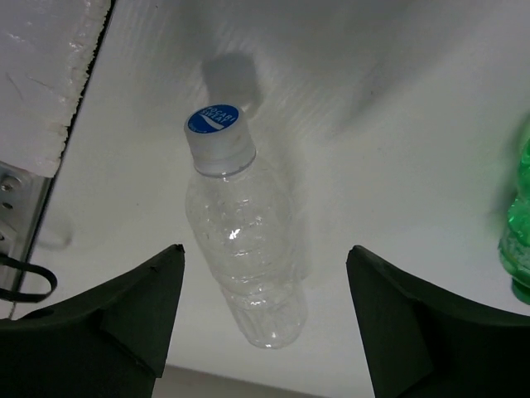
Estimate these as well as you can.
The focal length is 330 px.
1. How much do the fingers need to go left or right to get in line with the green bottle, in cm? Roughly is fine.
Right: 17 cm.
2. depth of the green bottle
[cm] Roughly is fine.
23 cm.
